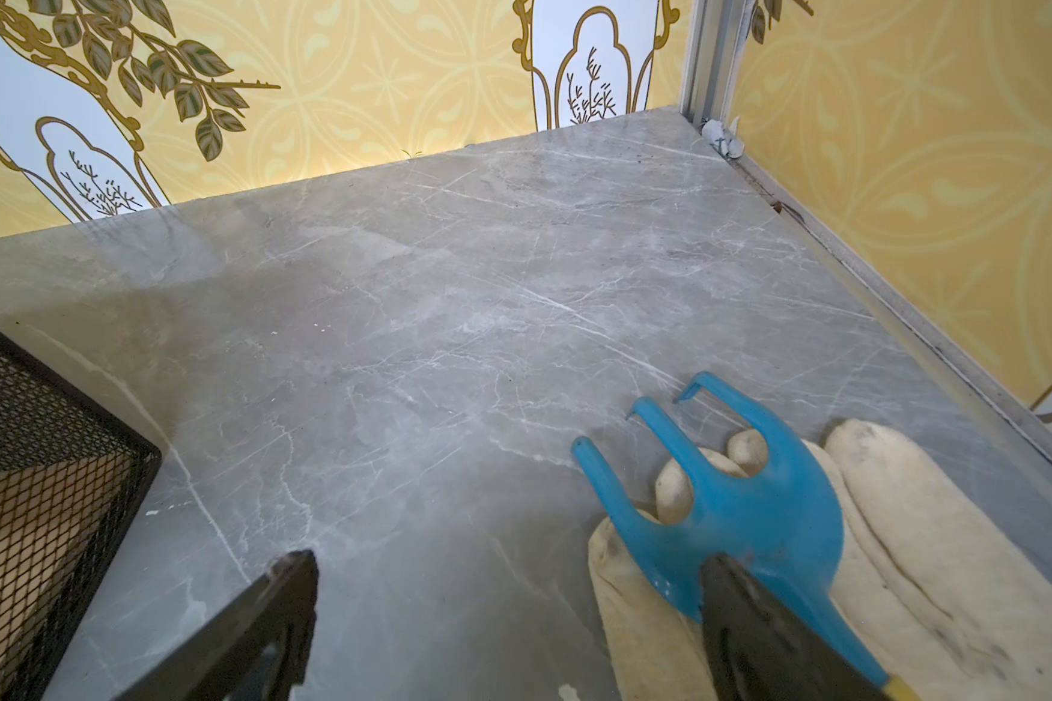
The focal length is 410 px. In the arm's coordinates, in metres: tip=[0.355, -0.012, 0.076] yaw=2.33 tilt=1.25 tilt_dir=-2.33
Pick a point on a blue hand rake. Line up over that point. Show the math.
Blue hand rake: at (747, 497)
Spot straight below the gripper: (530, 644)
Gap right in the picture ≈ 0.079 m
Gap up in the picture ≈ 0.034 m
Picture right, in the arm's axes = (cos(yaw), sin(yaw)) = (cos(2.33), sin(2.33)) = (-0.688, 0.725)
Picture up, in the arm's axes = (-sin(yaw), cos(yaw)) = (-0.725, -0.688)
Move = gap right × picture right + gap up × picture up = 0.079 × (-0.688, 0.725) + 0.034 × (-0.725, -0.688) = (-0.079, 0.034) m
Target = tip + move = (0.355, -0.012) + (-0.079, 0.034) = (0.276, 0.022) m
Distance to move = √((-0.079)² + 0.034²) = 0.086 m
Already lined up (within 0.02 m)? 0.086 ≥ 0.02, so no
